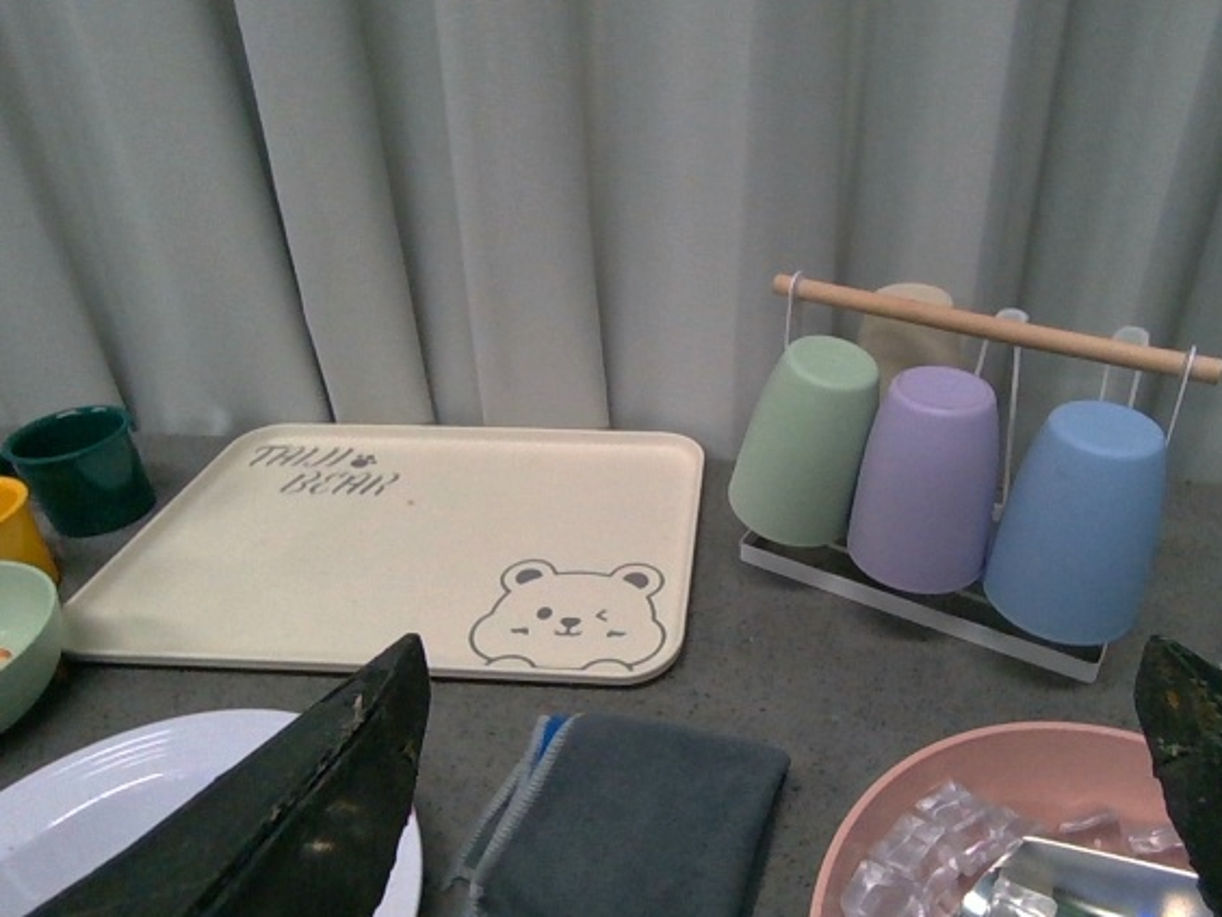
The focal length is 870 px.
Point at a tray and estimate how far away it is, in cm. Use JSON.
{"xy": [527, 549], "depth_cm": 59.1}
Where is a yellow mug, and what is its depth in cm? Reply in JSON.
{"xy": [22, 540], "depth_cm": 53.6}
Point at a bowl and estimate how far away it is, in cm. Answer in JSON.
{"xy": [31, 614], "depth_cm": 48.8}
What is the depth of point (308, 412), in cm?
71.3
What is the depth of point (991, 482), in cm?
44.4
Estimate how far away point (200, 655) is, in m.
0.499
